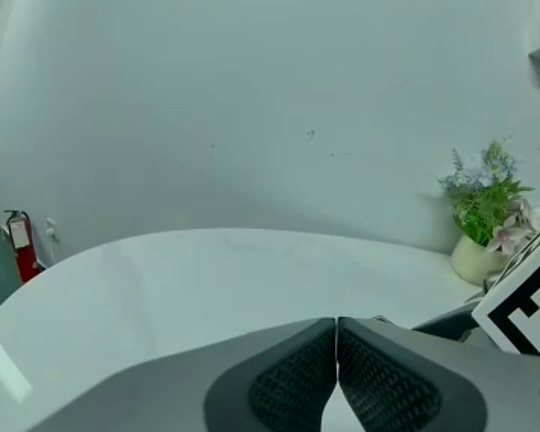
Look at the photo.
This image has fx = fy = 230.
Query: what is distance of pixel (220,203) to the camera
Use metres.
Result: 0.630 m
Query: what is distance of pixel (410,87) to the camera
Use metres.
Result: 0.392 m
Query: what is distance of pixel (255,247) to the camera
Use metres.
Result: 0.434 m
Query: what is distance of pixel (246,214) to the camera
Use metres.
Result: 0.612 m
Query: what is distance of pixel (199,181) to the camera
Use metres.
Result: 0.635 m
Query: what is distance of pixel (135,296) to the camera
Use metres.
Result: 0.279 m
